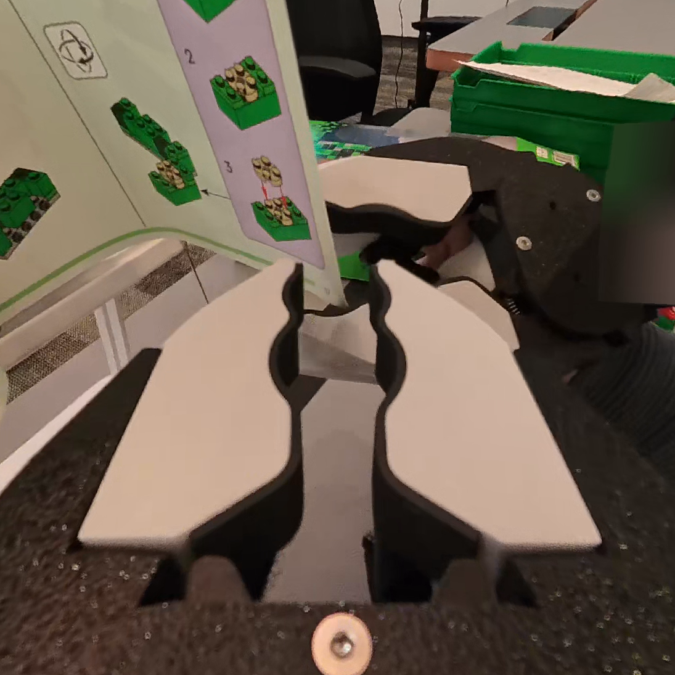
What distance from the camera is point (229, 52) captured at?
107 millimetres

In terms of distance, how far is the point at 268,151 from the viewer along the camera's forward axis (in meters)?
0.125

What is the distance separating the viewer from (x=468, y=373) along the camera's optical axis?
0.296 ft

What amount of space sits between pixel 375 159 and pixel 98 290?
4.87 inches

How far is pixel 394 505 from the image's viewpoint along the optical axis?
0.073 meters

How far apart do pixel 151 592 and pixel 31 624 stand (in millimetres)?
12

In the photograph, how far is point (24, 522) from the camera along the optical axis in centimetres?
6.7

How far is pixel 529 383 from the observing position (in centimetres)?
8.9

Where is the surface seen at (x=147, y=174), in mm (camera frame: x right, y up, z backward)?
(-65, 56, -165)

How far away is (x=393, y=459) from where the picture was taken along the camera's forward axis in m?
0.075

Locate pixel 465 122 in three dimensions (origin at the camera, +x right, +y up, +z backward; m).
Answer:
(0.156, 0.264, -0.587)

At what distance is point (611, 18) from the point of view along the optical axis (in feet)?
3.262

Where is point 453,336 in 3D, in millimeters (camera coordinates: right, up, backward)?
(23, 1, -99)

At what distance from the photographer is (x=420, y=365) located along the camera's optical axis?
3.62 inches
